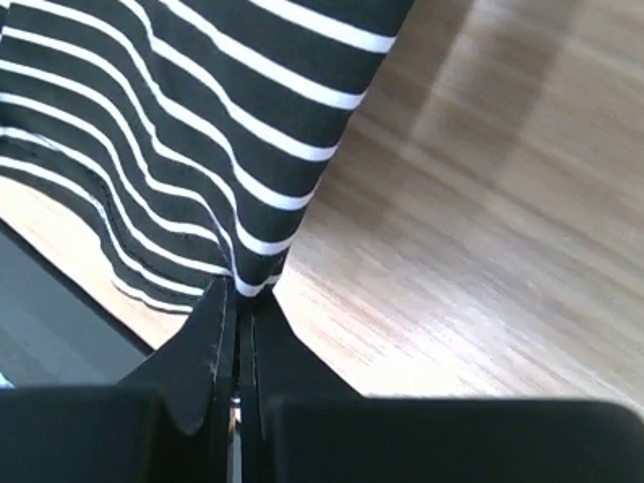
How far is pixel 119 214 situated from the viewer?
0.580 ft

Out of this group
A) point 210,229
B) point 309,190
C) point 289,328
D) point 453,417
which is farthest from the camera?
point 210,229

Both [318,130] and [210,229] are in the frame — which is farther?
[210,229]

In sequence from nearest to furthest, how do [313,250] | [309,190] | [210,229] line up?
1. [309,190]
2. [210,229]
3. [313,250]

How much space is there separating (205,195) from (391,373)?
7.2cm

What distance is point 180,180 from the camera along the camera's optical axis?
0.151 meters

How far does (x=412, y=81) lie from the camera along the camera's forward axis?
0.442ft

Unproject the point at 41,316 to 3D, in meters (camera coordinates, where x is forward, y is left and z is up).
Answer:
(0.280, 0.128, -0.035)

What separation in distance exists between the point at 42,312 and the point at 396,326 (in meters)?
0.182

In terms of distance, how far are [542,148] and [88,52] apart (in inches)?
4.55

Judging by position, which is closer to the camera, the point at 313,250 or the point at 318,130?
the point at 318,130

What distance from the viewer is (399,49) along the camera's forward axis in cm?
13.3

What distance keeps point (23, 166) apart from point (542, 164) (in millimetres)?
148

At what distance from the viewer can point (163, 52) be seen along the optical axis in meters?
0.141

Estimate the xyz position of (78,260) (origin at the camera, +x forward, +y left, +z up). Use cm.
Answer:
(24.6, 9.7, -0.8)

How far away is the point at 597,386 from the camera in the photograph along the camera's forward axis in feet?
0.473

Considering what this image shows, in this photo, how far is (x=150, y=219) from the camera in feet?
0.544

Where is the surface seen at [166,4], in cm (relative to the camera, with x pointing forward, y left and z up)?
(13.6, 3.4, 5.3)

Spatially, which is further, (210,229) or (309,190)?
(210,229)

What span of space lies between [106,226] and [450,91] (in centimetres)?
11.0

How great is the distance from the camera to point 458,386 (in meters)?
0.166

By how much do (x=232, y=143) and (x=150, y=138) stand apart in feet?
0.122

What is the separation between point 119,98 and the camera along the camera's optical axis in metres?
0.164
